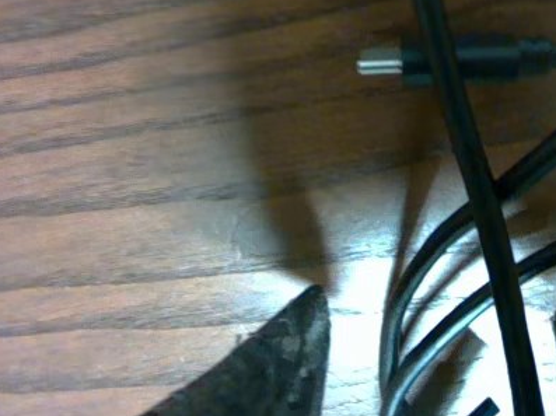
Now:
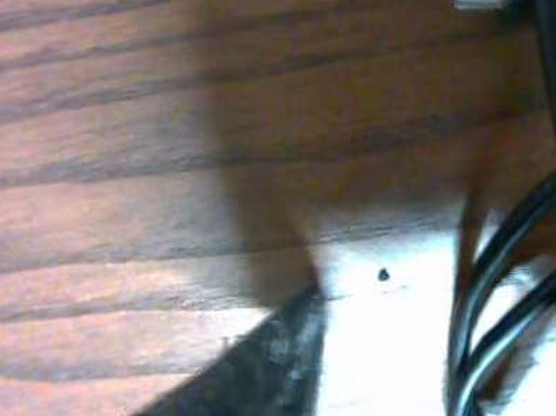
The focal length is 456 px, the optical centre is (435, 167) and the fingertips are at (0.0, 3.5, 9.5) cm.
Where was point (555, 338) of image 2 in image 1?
[479, 357]
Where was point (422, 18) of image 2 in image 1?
[340, 75]
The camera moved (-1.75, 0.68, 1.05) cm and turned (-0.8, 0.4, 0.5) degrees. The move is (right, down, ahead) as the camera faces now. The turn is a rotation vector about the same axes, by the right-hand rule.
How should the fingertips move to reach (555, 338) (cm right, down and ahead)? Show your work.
In image 1: (479, 357)
Lens distortion: small
Without the rotation = (479, 357) rotated by (0.8, -0.4, -0.5) degrees = (477, 349)
Parallax in x = 477 - 555 = -78 px
Pixels from centre = 477 - 435 = 42 px
Depth = (focal length * move right - pixels from centre * move ahead) / parallax = (456 * (-1.75) - 42 * 1.05) / (-78) = (-798 - 44.1) / (-78) = -842.1 / (-78) = 10.8 cm
Right of the camera = (x - centre x) * depth / focal length = (555 - 435) * 10.8 / 456 = 2.8 cm
Down from the camera = (y - centre y) * depth / focal length = (338 - 167) * 10.8 / 456 = 4.1 cm
Offset = (right, down, depth) - fingertips = (2.8, 4.1, 10.8) - (0.0, 3.5, 9.5) = (2.8, 0.6, 1.3) cm
Is that point where the fingertips would close? maybe
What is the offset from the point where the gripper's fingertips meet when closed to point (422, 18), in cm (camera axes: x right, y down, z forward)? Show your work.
In image 1: (340, 75)
Lens distortion: small
Without the rotation = (340, 75) rotated by (0.8, -0.4, -0.5) degrees = (336, 69)
Parallax in x = 336 - 422 = -86 px
Pixels from centre = 336 - 435 = -99 px
Depth = (focal length * move right - pixels from centre * move ahead) / parallax = (456 * (-1.75) - (-99) * 1.05) / (-86) = (-798 - (-103.95)) / (-86) = -694.05 / (-86) = 8.1 cm
Right of the camera = (x - centre x) * depth / focal length = (422 - 435) * 8.1 / 456 = -0.2 cm
Down from the camera = (y - centre y) * depth / focal length = (18 - 167) * 8.1 / 456 = -2.6 cm
Offset = (right, down, depth) - fingertips = (-0.2, -2.6, 8.1) - (0.0, 3.5, 9.5) = (-0.2, -6.1, -1.4) cm
Is that point where the fingertips would close? no
